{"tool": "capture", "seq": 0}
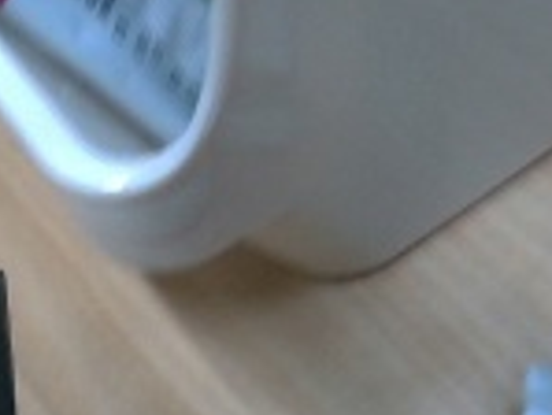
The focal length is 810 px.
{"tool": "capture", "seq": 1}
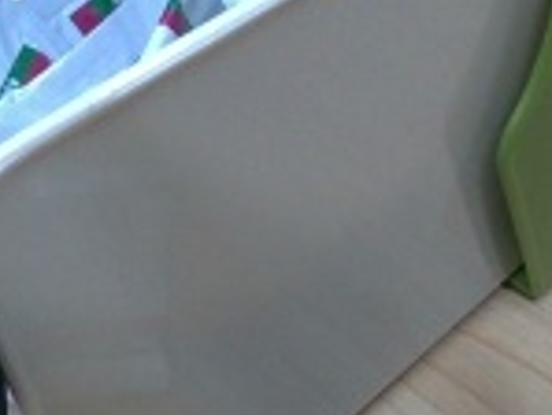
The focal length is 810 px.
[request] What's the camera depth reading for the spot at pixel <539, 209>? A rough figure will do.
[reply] approximately 17 centimeters
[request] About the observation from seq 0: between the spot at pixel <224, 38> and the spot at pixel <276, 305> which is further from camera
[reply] the spot at pixel <276, 305>
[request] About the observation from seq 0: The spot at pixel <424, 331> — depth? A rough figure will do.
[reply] approximately 15 centimeters
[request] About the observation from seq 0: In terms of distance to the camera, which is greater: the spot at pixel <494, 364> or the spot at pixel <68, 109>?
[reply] the spot at pixel <494, 364>
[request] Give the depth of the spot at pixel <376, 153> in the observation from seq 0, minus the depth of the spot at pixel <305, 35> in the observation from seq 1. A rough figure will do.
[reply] 4 centimeters
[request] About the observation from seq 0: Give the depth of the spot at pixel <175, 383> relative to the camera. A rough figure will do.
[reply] approximately 15 centimeters
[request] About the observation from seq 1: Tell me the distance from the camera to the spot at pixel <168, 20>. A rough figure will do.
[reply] approximately 17 centimeters
